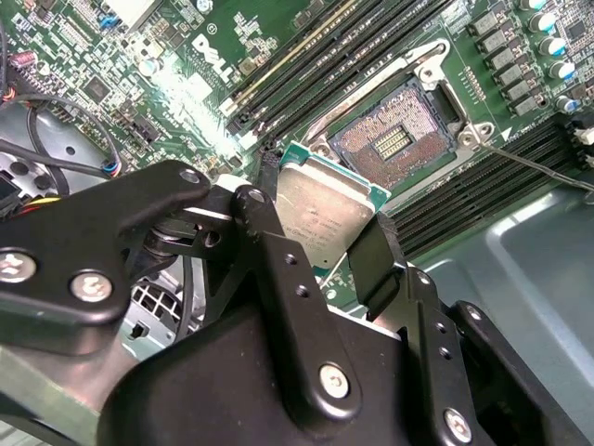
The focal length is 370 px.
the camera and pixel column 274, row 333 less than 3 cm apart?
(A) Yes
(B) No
(B) No
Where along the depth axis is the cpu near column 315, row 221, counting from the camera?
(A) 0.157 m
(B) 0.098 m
(A) 0.157 m
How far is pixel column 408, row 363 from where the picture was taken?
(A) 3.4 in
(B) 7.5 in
(A) 3.4 in
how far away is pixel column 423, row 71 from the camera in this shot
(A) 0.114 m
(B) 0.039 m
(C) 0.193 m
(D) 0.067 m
(C) 0.193 m
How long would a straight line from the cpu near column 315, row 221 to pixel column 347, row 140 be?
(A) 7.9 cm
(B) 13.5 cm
(A) 7.9 cm
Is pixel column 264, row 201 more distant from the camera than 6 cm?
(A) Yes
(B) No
(A) Yes
